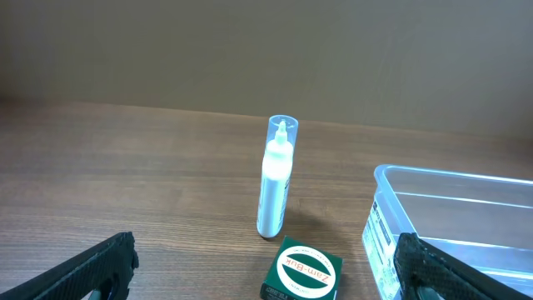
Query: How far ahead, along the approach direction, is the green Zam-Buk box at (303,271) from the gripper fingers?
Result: About 0.110 m, forward only.
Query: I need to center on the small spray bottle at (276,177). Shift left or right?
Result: I'd say right.
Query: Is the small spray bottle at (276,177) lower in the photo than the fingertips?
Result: No.
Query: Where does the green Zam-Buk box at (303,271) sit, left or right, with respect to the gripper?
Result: right
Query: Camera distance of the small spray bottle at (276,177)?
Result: The camera is 0.270 m from the small spray bottle at (276,177).
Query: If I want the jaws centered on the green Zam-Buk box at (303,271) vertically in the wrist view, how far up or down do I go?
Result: 0.144 m down relative to the gripper axis.
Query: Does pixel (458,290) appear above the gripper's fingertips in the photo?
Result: No.
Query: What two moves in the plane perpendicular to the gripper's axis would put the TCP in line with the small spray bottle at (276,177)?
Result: In the end effector's frame, pointing the fingers straight at the small spray bottle at (276,177) calls for a shift of 0.010 m right and 0.070 m down.
